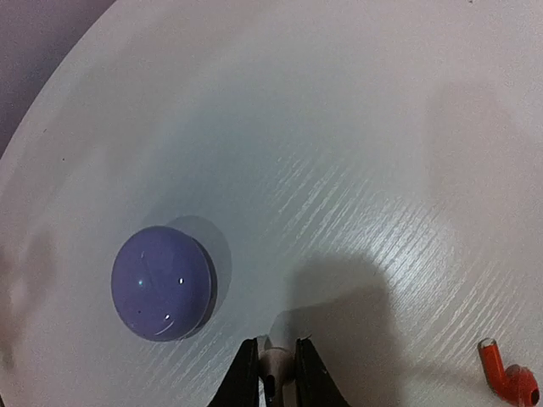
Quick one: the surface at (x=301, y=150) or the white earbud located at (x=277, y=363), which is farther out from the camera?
surface at (x=301, y=150)
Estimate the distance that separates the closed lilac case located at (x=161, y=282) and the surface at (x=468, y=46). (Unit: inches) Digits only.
7.0
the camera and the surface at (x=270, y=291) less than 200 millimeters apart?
Yes.
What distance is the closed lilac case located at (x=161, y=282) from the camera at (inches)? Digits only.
4.0
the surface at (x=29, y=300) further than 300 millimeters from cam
No.
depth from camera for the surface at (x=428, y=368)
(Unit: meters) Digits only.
0.081
